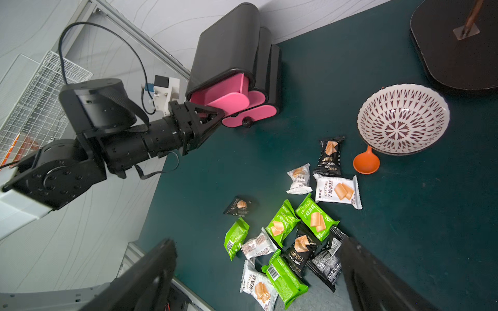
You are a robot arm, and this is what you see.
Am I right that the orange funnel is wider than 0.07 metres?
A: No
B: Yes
A: No
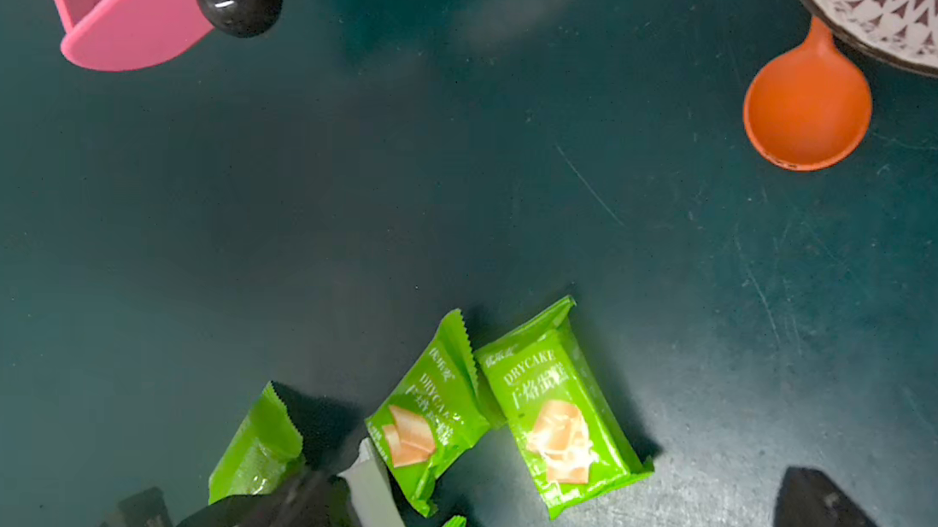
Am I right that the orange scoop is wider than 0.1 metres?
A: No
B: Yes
A: No
